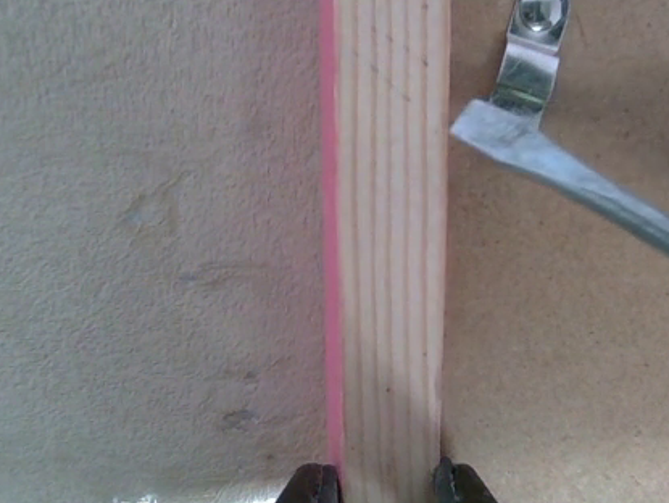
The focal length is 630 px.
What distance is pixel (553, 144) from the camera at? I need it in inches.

3.5

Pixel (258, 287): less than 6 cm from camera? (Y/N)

N

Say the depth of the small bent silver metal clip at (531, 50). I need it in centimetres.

8.6

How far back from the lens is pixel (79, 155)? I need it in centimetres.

9.3

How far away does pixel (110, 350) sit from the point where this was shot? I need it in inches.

3.9

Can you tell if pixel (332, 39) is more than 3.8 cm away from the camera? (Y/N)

Y

